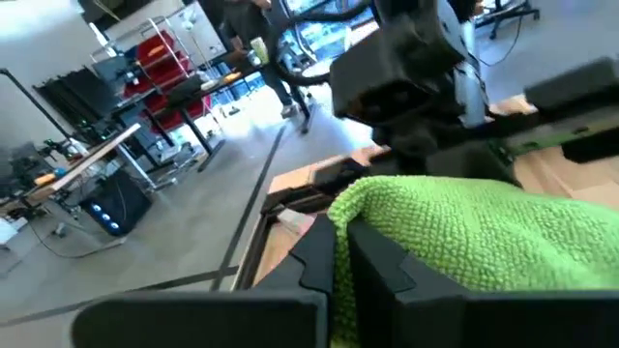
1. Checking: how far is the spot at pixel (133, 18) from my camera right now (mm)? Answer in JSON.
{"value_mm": 3456}
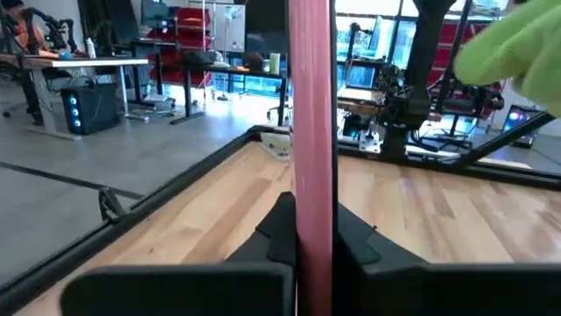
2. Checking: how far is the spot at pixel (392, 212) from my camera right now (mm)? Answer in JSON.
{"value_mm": 461}
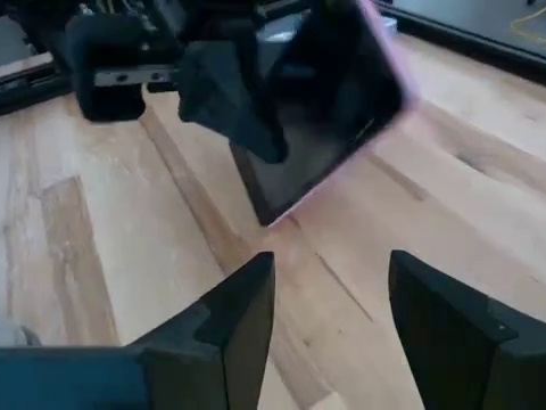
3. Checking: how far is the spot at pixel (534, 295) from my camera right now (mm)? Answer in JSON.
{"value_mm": 192}
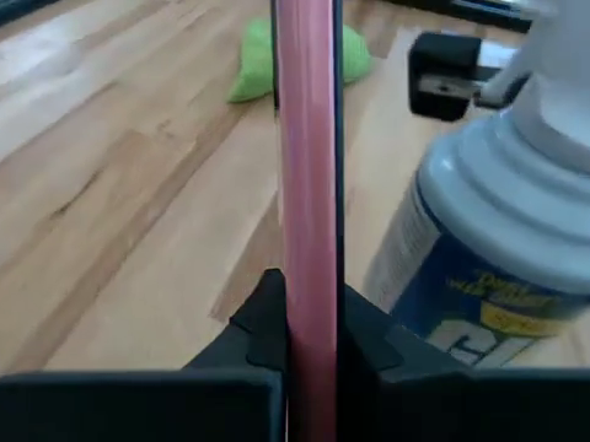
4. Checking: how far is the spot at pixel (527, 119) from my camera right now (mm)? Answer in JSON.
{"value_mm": 135}
